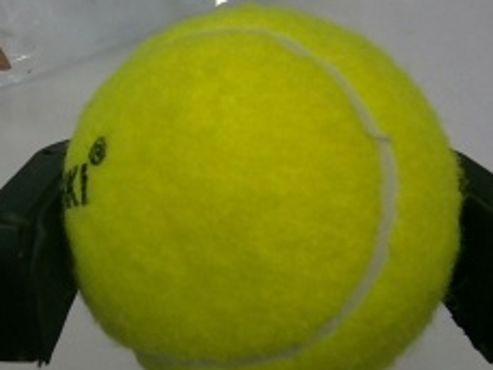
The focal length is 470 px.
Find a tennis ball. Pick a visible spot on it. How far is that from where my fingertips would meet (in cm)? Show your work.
Where the fingertips would meet: at (242, 168), depth ≈ 11.2 cm
Tennis ball: at (261, 190), depth ≈ 5.9 cm
Forward = object depth − fingertip depth = 5.9 − 11.2 = -5.3 cm
Right of the fingertips ≈ -0.2 cm
Down from the fingertips ≈ 0.0 cm
Distance = √(forward² + right² + down²) = √((-5.3)² + (-0.2)² + 0.0²) = 5.3 cm
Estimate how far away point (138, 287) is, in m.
0.07
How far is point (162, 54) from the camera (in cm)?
7.1
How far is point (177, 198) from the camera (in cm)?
6.2
